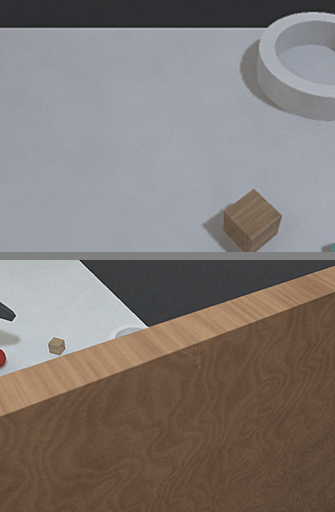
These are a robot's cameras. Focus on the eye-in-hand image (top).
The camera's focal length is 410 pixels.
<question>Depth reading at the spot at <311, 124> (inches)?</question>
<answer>11.1 inches</answer>
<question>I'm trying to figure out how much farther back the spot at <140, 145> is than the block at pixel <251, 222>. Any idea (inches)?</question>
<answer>2.8 inches</answer>
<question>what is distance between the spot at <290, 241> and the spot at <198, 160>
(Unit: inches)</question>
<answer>3.2 inches</answer>
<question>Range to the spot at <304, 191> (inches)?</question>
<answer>9.7 inches</answer>
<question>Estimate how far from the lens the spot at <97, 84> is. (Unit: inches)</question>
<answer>12.9 inches</answer>
